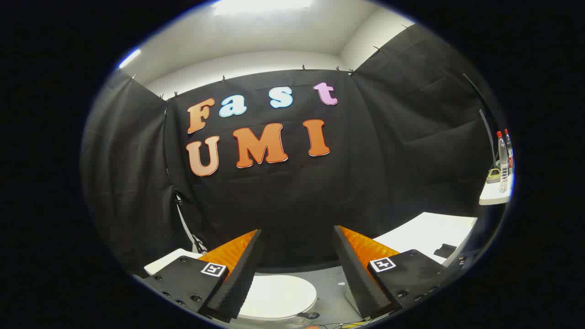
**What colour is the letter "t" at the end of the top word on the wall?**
Pinkish purple

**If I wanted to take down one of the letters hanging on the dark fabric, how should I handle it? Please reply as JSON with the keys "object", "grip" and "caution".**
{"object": "letter on the dark fabric", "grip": "hold it gently by its edges", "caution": "peel or lift it away slowly so neither the letter nor the fabric tears"}

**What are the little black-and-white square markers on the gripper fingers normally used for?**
Visual tracking by a camera

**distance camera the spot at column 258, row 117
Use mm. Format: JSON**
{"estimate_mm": 1128}

